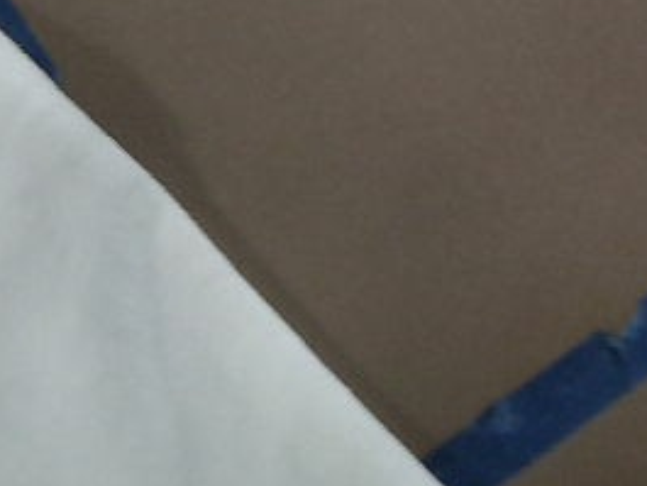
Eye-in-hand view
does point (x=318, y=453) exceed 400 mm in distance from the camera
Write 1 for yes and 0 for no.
0
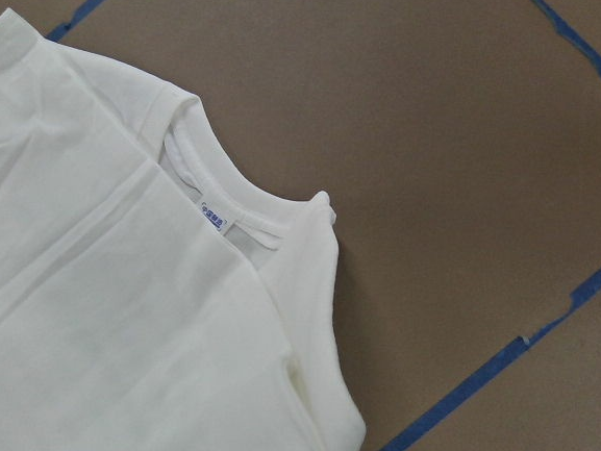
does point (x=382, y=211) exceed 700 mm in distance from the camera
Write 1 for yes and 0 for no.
0
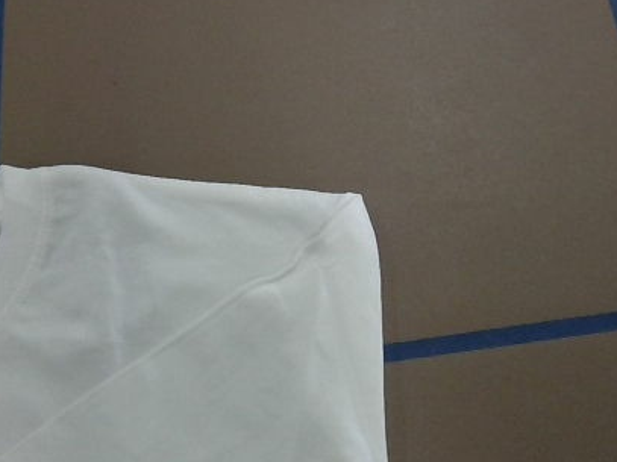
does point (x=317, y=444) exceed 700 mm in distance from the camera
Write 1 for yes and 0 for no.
0
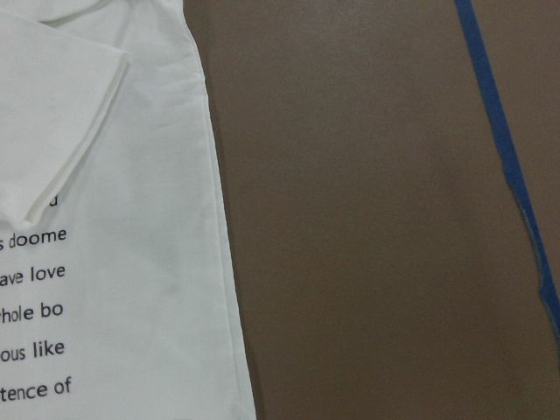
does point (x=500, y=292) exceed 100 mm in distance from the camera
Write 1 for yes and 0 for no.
1
